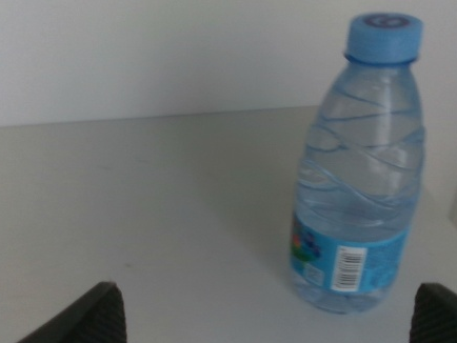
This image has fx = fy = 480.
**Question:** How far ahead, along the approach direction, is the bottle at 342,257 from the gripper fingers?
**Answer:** 4.7 in.

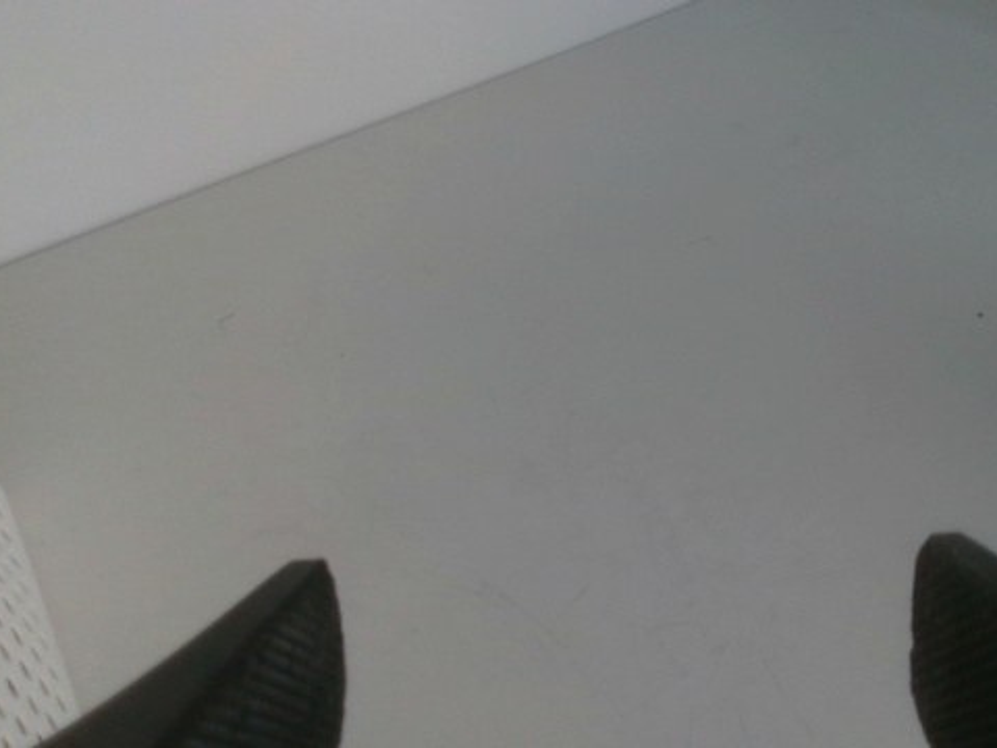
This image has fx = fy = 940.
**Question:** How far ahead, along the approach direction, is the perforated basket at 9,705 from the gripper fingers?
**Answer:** 7.1 in.

